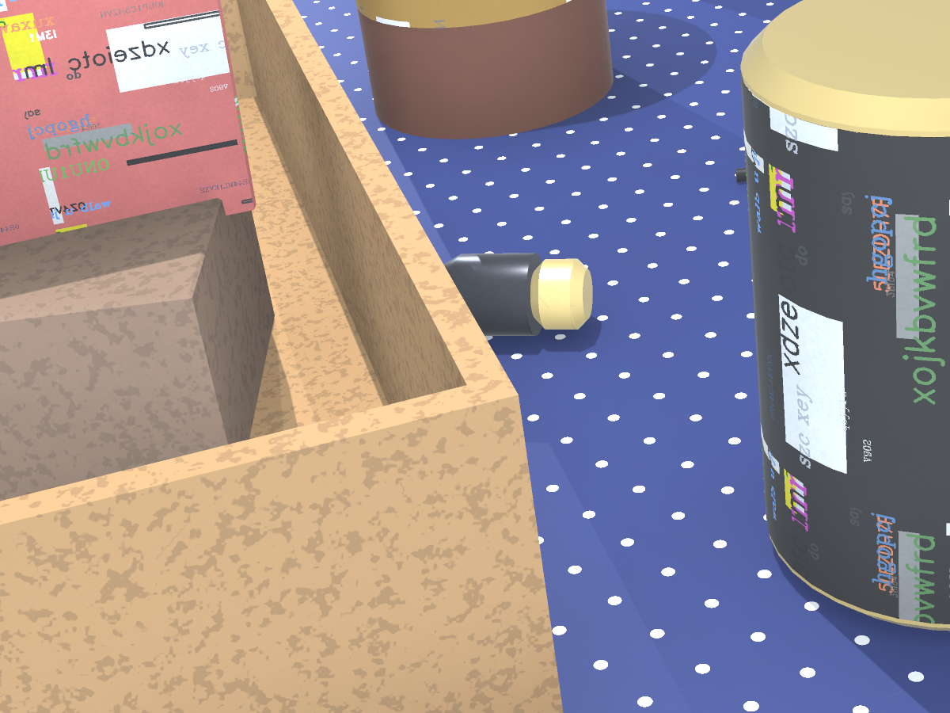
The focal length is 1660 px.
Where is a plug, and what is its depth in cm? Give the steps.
Position in the image: (522, 291)
Edges: (518, 253), (518, 335)
Apparent span = 335 - 253 = 82 px
True span ≈ 2.1 cm
Distance from the camera = focal length × true span / apparent span = 1660 × 2.1 / 82 = 42.5 cm
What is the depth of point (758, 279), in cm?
31.4
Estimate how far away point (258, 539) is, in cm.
27.3
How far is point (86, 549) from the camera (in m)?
0.27
